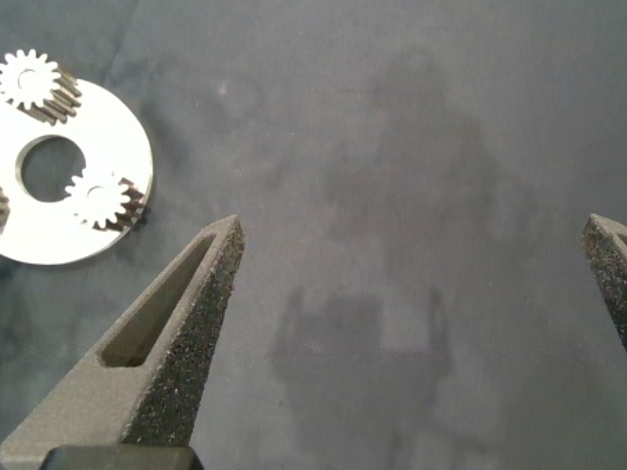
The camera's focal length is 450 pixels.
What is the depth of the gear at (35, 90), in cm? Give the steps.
Real span ~ 4.0 cm
Endpoints: (19, 110), (57, 64)
Apparent span = sqrt((57 - 19)**2 + (110 - 64)**2) = 60 px
Depth = focal length * real span / apparent span = 450 * 4.0 / 60 = 30.0 cm
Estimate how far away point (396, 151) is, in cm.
34.5
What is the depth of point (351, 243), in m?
0.336
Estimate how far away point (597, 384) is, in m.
0.338
